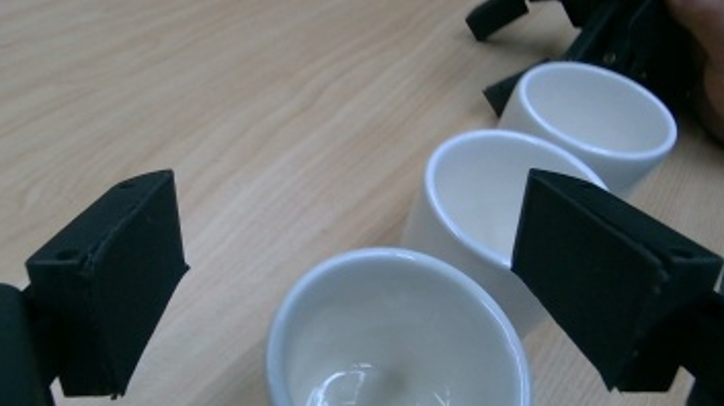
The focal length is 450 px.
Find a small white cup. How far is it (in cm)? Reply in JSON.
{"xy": [577, 105], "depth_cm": 19.8}
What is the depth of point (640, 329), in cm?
7.2
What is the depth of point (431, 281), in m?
0.126
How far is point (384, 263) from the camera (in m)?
0.126
